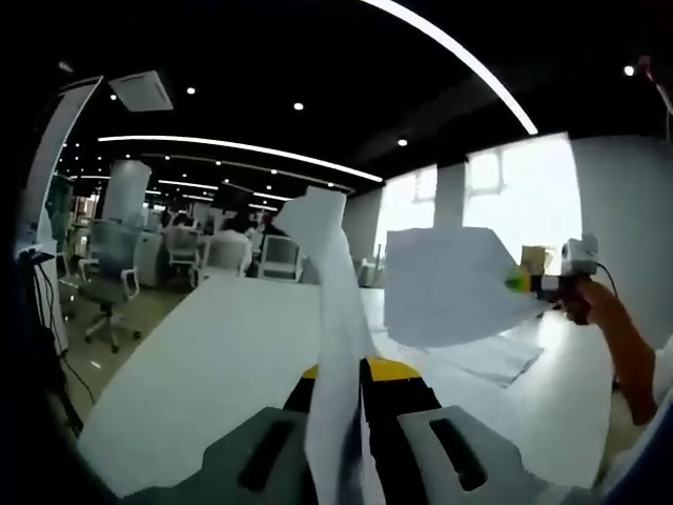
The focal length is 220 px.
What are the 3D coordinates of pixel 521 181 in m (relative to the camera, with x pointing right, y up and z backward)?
(2.080, 0.914, -2.140)

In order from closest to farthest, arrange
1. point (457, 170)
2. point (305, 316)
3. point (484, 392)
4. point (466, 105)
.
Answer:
point (484, 392) → point (305, 316) → point (466, 105) → point (457, 170)

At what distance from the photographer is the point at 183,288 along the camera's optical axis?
276.2 centimetres

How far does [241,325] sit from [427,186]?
3975 mm

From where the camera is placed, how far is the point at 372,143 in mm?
3613

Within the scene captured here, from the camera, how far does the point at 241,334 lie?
380 millimetres

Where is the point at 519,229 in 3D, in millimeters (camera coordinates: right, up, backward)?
(1984, 288, -2162)

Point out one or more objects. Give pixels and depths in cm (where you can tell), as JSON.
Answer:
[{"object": "white sheet", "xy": [334, 305]}, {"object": "white table", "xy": [210, 358], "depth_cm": 26.0}]

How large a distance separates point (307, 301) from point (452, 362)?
51.9cm

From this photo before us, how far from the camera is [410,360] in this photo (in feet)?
1.285

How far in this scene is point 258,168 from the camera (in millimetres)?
4971

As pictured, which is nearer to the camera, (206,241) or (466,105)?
(206,241)

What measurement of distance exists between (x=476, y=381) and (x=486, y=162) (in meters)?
3.287

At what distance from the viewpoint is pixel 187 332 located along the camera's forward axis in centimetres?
30.5

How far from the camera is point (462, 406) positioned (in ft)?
0.762

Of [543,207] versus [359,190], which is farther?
[359,190]

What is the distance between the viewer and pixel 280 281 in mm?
2365

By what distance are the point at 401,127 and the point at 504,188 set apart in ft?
5.750
